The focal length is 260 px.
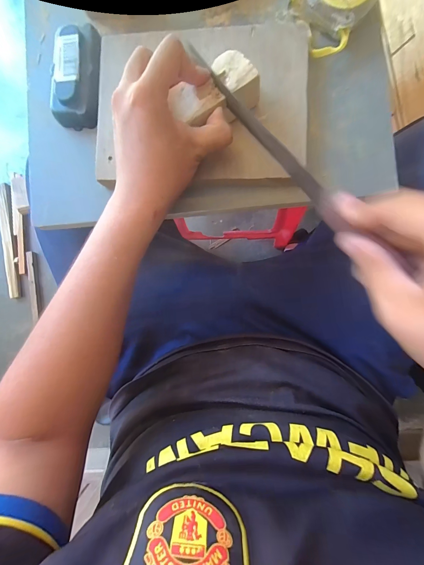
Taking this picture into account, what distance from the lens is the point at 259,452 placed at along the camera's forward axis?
20.4 cm

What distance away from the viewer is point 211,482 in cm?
18.4

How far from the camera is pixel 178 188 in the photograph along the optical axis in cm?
23.6

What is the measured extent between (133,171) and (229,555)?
0.26 metres

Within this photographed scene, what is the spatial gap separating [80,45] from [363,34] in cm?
30.2

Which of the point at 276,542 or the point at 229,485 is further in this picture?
the point at 229,485

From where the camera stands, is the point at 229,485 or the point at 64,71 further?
the point at 64,71

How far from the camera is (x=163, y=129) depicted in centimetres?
20.6

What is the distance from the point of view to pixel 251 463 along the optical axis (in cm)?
19.7

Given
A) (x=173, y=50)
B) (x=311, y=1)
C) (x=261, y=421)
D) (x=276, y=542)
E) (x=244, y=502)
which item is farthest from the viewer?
(x=311, y=1)

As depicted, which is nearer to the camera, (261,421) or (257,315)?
(261,421)

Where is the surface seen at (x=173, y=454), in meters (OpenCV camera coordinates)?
(-0.032, 0.146, 0.221)

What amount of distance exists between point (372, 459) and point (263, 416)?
0.10m

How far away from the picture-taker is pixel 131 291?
0.852 feet

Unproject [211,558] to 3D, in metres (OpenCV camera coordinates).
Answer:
(0.000, 0.144, 0.135)

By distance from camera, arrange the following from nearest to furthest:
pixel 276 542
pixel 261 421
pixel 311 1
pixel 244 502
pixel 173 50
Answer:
pixel 276 542 → pixel 244 502 → pixel 173 50 → pixel 261 421 → pixel 311 1

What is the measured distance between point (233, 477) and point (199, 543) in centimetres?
5.1

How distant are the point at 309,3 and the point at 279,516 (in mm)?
442

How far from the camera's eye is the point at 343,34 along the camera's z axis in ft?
0.86

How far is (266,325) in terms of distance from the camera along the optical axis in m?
0.34

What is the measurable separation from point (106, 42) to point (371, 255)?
346 mm

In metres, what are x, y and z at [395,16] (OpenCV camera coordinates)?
(0.321, -0.468, 0.457)

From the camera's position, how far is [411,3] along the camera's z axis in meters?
0.43
